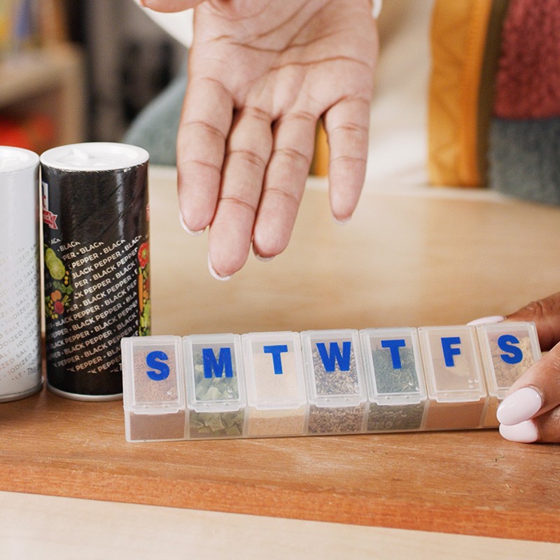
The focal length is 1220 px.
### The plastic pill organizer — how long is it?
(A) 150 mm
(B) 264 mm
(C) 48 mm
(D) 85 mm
A

